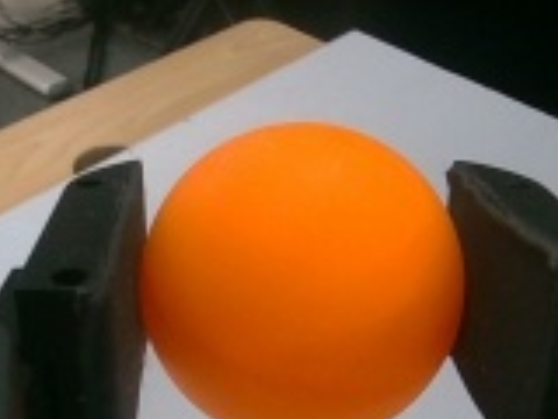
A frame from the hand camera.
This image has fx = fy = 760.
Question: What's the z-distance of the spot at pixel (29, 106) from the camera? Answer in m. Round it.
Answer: 1.78 m.

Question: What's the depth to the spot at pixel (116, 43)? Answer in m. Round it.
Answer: Around 2.06 m.

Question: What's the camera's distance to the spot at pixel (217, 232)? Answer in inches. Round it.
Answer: Close to 4 in.

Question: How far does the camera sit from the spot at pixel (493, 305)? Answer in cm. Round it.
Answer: I'd estimate 10 cm.

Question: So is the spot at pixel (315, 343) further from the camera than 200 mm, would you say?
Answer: No

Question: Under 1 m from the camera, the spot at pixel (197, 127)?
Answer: Yes

